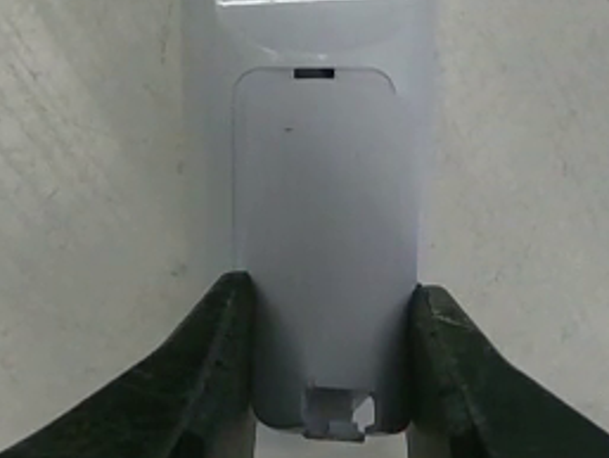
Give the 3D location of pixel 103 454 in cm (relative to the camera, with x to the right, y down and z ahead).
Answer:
(-1.7, 1.9, 8.1)

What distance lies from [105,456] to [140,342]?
110 millimetres

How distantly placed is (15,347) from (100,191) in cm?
3.6

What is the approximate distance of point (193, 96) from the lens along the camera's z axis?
0.175 metres

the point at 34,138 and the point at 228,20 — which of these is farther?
the point at 34,138

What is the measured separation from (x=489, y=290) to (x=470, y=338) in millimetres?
77

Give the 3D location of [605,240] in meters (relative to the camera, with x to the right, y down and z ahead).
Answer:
(0.062, 0.002, 0.190)

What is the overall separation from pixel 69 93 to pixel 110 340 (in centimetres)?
4.9

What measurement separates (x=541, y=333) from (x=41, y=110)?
0.359 feet

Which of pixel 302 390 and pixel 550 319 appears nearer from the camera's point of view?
pixel 302 390

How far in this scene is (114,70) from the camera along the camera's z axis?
0.174 metres

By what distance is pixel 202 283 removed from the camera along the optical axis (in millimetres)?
186

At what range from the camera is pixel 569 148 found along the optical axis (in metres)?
0.184

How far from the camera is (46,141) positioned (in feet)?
0.581

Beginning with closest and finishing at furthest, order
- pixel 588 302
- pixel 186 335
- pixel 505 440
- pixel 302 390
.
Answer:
pixel 505 440
pixel 186 335
pixel 302 390
pixel 588 302

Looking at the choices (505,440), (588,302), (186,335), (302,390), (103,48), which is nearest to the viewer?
(505,440)

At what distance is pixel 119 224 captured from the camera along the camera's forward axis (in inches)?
7.17

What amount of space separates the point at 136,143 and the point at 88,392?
0.170ft

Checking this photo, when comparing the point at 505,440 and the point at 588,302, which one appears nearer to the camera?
the point at 505,440

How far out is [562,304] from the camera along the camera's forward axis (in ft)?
0.633

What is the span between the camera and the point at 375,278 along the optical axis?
0.150 m

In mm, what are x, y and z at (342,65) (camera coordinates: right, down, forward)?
(6, -27, 154)

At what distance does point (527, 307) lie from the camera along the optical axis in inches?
7.58
